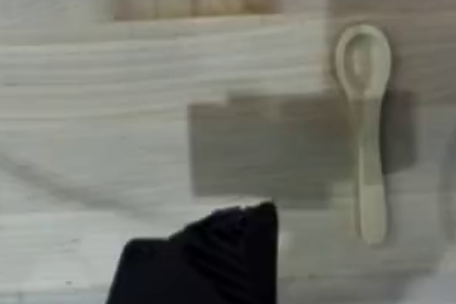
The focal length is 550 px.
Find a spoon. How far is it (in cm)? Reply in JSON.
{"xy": [364, 50], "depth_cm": 25.6}
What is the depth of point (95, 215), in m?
0.28
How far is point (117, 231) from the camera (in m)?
0.28
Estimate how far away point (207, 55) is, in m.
0.25
